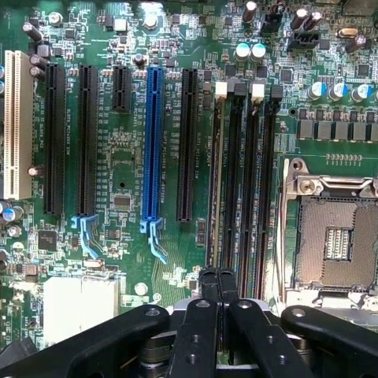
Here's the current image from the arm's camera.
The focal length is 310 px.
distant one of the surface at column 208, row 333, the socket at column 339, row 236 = socket at column 339, row 236
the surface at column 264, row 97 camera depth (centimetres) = 18.5
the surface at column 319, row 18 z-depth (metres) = 0.171
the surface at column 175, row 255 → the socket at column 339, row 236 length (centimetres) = 10.1
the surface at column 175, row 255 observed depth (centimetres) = 19.4
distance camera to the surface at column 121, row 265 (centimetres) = 19.5
